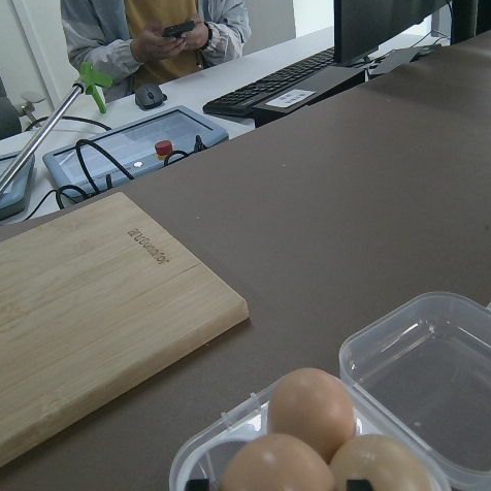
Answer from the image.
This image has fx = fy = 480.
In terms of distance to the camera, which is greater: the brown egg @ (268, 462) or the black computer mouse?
black computer mouse

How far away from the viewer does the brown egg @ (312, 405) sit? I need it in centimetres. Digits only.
22.2

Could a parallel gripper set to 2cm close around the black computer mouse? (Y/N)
N

